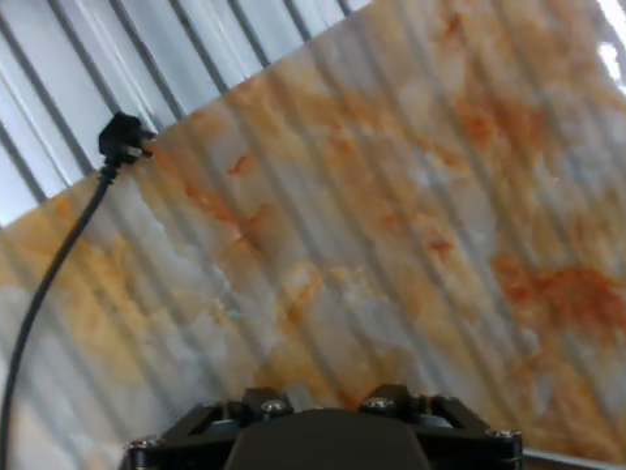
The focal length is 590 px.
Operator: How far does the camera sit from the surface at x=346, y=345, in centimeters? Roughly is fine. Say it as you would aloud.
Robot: Forty-nine centimetres.
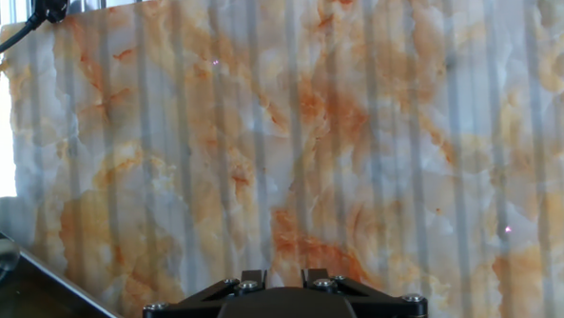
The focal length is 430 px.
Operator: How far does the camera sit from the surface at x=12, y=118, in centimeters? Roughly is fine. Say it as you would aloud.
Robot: Forty-seven centimetres.
